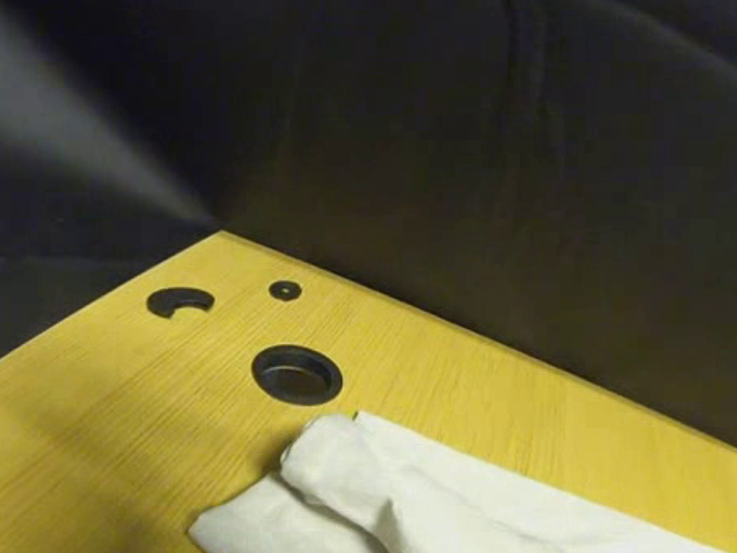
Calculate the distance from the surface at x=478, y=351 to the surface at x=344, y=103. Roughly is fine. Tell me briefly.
Somewhere around 22 cm.

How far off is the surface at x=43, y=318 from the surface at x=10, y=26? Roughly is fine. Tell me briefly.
The distance is about 29 cm.

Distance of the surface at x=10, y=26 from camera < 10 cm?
no

